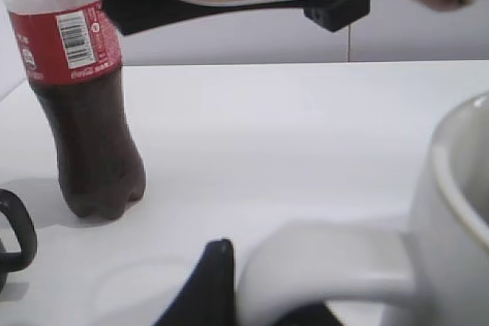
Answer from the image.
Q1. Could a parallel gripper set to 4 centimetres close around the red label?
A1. No

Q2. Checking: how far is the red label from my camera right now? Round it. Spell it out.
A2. Thirty centimetres

